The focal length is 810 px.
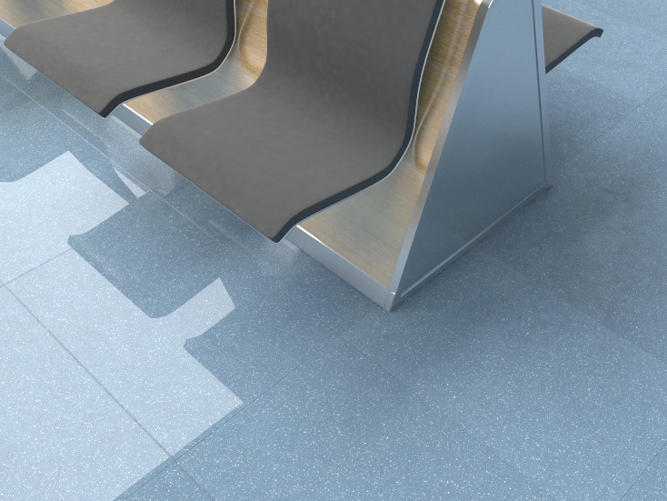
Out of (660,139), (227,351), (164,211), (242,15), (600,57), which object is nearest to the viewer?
(227,351)

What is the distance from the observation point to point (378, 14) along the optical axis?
1.79 meters

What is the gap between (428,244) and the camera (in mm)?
2033

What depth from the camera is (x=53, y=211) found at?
2358mm

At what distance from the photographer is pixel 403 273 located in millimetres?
1998

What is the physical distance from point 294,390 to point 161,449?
0.32 metres

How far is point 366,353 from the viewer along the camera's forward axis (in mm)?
1959

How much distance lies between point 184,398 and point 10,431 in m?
0.37

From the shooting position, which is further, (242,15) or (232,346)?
(242,15)

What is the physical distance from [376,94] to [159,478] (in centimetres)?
97

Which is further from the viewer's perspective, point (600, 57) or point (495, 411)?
point (600, 57)

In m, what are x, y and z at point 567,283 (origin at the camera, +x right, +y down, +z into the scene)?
(0.62, 0.09, 2.12)

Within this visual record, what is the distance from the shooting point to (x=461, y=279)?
6.99ft

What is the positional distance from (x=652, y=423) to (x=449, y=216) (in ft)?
2.26

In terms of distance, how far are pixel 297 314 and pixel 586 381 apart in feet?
2.38

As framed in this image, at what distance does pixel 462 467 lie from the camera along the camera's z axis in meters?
1.72

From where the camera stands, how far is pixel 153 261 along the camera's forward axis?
220 centimetres

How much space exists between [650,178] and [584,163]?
8.0 inches

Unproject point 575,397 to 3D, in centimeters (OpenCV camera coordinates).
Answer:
(56, 34, 185)

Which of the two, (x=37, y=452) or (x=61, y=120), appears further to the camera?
(x=61, y=120)

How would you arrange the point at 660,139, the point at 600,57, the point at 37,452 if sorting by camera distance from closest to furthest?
the point at 37,452 → the point at 660,139 → the point at 600,57

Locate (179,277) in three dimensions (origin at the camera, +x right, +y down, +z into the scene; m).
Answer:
(-0.40, 0.07, 2.15)

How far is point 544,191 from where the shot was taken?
94.3 inches
